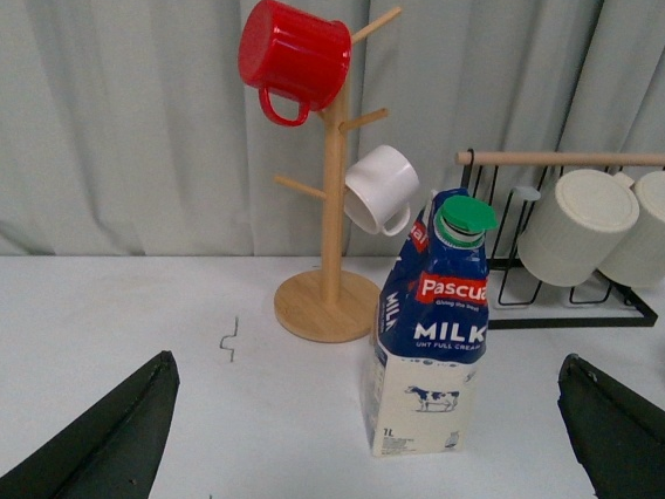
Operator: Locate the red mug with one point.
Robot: (294, 52)
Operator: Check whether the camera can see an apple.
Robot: No
